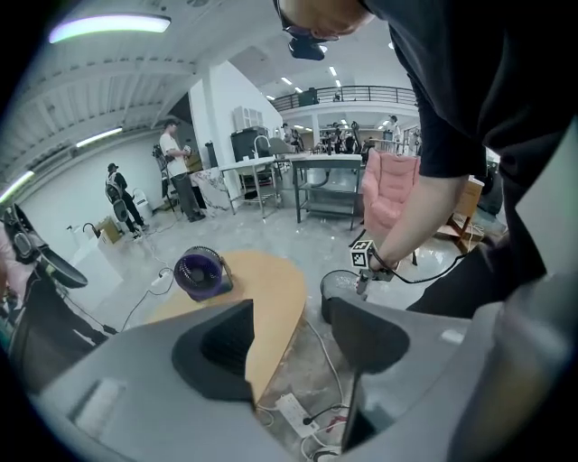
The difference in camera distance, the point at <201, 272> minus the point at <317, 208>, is -1276 mm.
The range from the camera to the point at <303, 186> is 1626 mm.
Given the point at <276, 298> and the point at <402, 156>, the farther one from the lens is the point at <402, 156>.
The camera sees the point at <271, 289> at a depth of 448 mm.
